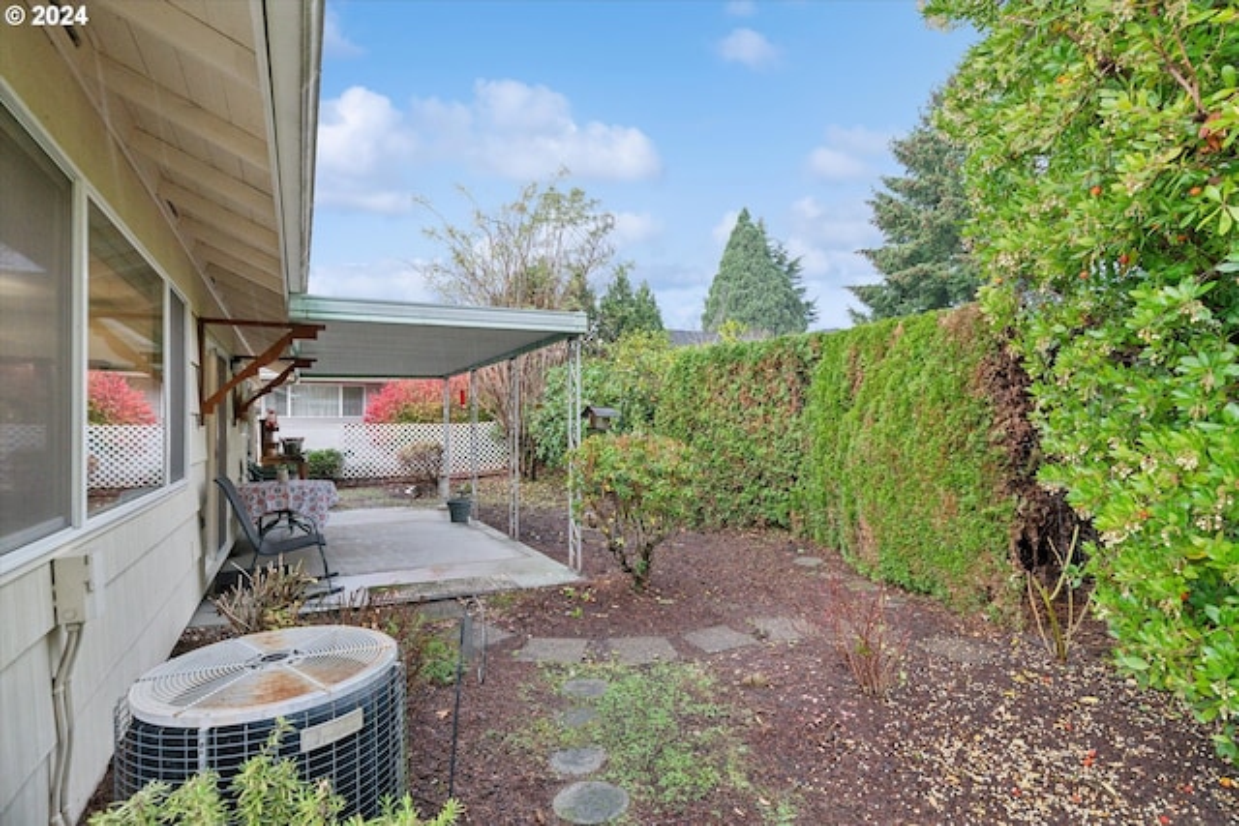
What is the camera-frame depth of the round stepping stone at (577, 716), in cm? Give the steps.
Edge pixels: (558, 719), (596, 717)
Real size parallel to the image plane ≈ 18.8 cm
Size in the image = sqrt((596 - 558)^2 + (719 - 717)^2) = 38 px
Focal length ≈ 650 px
Distance = focal length * real size / size in the image = 650 * 18.8 / 38 = 321.6 cm
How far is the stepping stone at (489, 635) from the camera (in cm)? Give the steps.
Edge pixels: (471, 635), (513, 635)
Real size parallel to the image plane ≈ 28.3 cm
Size in the image = 513 - 471 = 42 px
Distance = focal length * real size / size in the image = 650 * 28.3 / 42 = 438.0 cm
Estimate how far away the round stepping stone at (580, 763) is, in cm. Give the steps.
Edge pixels: (548, 764), (606, 759)
Real size parallel to the image plane ≈ 25.2 cm
Size in the image = sqrt((606 - 548)^2 + (764 - 759)^2) = 58 px
Distance = focal length * real size / size in the image = 650 * 25.2 / 58 = 282.4 cm
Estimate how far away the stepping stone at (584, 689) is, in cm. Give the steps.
Edge pixels: (562, 689), (606, 689)
Real size parallel to the image plane ≈ 24.3 cm
Size in the image = 606 - 562 = 44 px
Distance = focal length * real size / size in the image = 650 * 24.3 / 44 = 359.0 cm
